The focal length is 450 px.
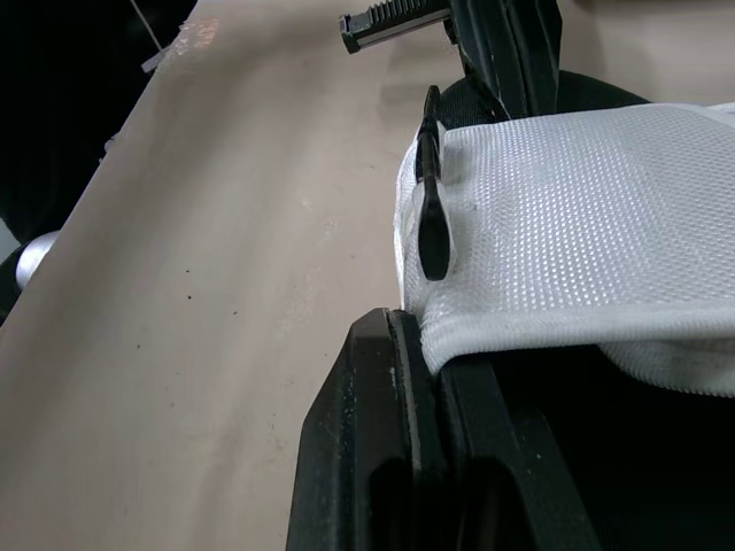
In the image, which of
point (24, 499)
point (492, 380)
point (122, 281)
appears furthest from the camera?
point (122, 281)

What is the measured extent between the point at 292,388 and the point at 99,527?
0.053 meters

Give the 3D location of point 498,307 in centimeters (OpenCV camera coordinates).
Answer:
(1.9, 0.4, 6.7)

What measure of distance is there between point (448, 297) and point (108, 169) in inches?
6.91

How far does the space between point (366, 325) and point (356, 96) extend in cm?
14.5

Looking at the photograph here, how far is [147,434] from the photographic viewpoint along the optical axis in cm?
11.6

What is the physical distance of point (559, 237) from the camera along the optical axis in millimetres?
80

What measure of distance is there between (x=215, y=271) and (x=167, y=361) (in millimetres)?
32

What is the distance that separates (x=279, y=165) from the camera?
0.562ft

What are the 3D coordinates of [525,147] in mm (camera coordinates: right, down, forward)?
(37, -32, 109)

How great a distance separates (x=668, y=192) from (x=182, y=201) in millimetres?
152

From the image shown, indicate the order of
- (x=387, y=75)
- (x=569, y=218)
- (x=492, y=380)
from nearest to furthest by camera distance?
1. (x=492, y=380)
2. (x=569, y=218)
3. (x=387, y=75)

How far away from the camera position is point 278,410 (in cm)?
11.5

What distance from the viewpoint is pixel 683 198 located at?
86 mm

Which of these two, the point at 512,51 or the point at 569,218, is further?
the point at 512,51

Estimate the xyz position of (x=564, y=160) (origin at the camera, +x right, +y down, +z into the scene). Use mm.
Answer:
(44, -27, 102)

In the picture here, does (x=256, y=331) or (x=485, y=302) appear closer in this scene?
(x=485, y=302)

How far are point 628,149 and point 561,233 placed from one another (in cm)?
3.9

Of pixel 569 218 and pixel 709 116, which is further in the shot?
pixel 709 116

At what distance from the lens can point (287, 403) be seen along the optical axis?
0.116 metres

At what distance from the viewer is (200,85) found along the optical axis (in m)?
0.215

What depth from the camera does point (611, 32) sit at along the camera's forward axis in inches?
7.47

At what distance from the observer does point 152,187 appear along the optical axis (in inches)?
6.90
